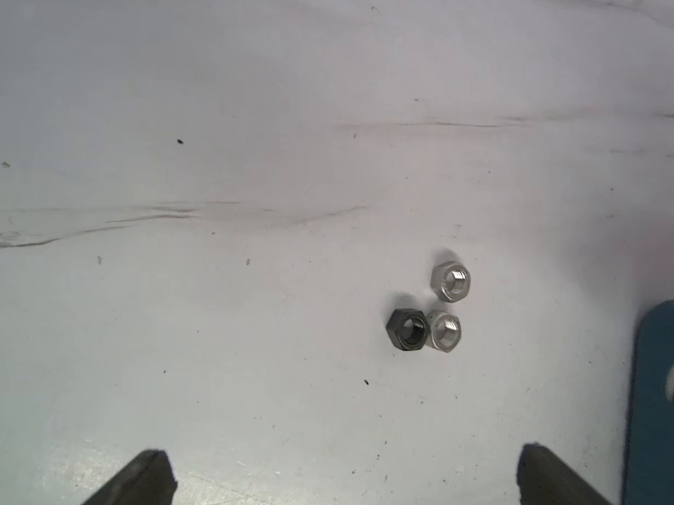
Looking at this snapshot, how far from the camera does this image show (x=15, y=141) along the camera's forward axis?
0.545 ft

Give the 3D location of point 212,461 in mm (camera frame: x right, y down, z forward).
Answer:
(-67, 106, 198)

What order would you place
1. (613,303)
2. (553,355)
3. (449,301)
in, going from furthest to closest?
(613,303)
(553,355)
(449,301)

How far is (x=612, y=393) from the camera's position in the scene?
0.320m

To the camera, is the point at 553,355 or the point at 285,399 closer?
the point at 285,399

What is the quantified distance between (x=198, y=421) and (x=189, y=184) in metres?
0.119

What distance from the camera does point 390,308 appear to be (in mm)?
240

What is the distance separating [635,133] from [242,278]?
0.360 m

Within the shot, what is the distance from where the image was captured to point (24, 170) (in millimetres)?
167

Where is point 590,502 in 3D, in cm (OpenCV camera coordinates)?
(5.2, 4.8, 7.6)

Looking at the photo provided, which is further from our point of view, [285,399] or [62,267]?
[285,399]

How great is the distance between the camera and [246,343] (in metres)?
0.205

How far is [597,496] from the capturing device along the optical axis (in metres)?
0.078

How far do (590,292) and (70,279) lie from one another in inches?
14.32

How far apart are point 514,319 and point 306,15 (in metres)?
0.241

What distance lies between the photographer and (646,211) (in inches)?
13.32

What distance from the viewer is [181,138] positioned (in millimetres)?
193

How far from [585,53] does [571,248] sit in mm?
153

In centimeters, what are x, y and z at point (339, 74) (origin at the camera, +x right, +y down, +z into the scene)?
(0.2, -10.2, 22.7)

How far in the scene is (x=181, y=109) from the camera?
19.3 cm

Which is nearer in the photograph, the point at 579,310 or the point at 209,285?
the point at 209,285

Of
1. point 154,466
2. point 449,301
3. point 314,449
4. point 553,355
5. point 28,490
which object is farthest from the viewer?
point 553,355
